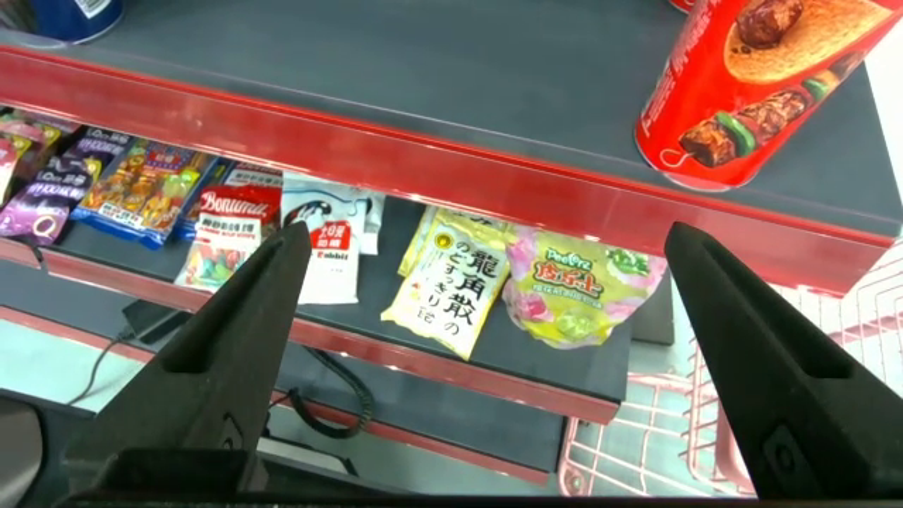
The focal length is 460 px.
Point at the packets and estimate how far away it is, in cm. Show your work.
Location: (466, 275)
Edge pixels: (404, 255), (497, 297)
Size in pixels = √((497 - 404)² + (297 - 255)²) = 102 px
Actual size ≈ 14.4 cm
Distance = focal length × actual size / size in pixels = 460 × 14.4 / 102 = 64.9 cm
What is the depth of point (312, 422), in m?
0.947
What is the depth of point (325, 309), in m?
0.642
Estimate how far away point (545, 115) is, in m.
0.254
